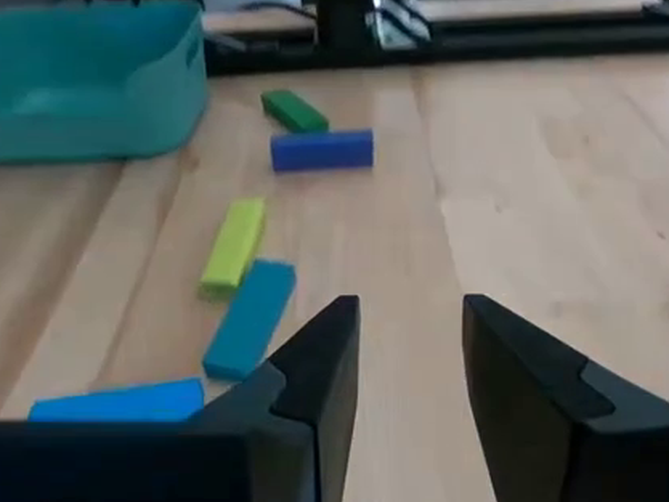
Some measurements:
Question: How far ahead along the tool axis is the green bar at column 294, row 111 from the TCP?
Answer: Approx. 0.343 m

Question: For alignment with the green bar at column 294, row 111, is a left correction of the hand required? Write 1 for yes and 0 for no.
Answer: 1

